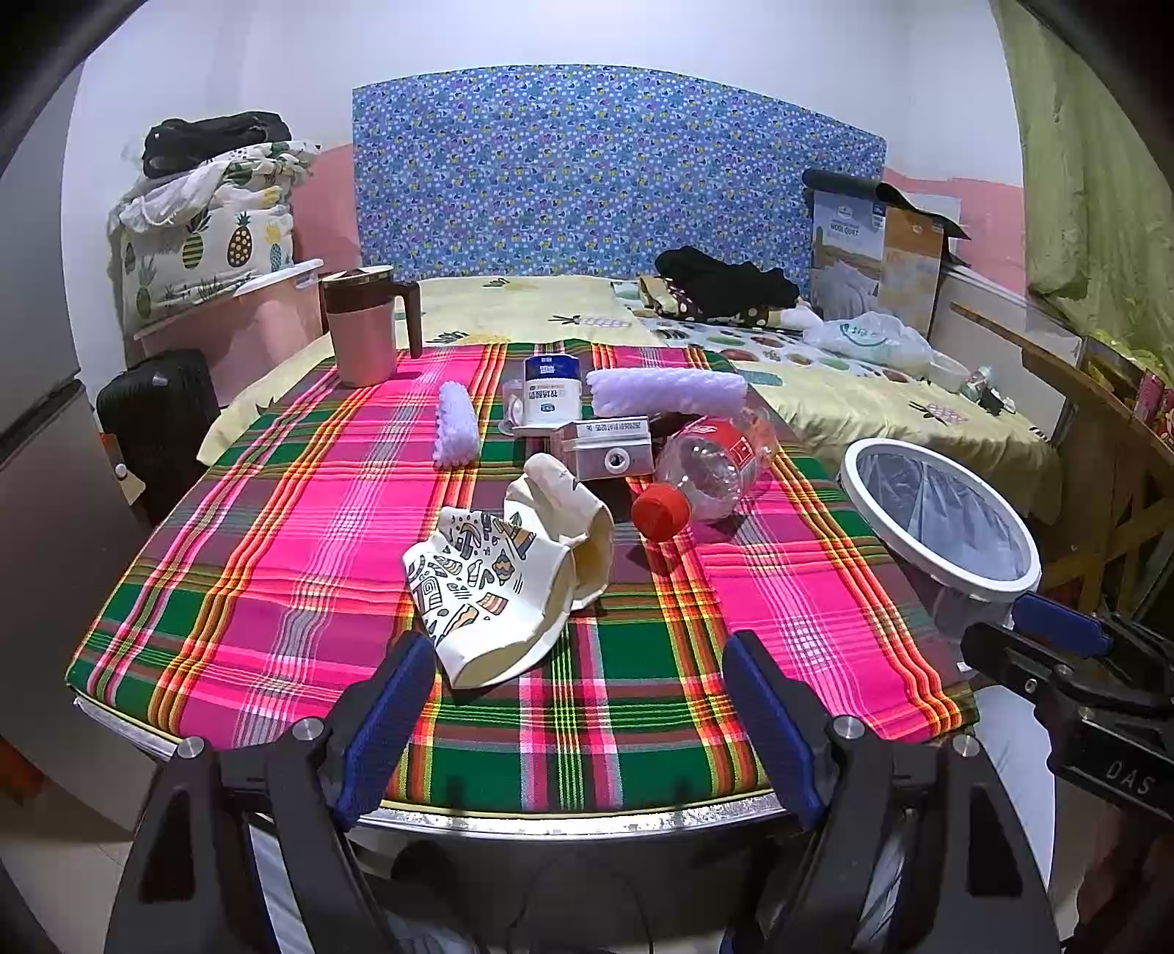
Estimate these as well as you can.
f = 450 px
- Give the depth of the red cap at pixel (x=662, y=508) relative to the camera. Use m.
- 0.236m
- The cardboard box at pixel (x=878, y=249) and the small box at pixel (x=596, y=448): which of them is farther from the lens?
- The cardboard box
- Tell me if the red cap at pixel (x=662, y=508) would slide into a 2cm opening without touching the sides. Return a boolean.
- False
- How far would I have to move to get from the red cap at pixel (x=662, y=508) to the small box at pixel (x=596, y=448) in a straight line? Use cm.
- 5.7cm
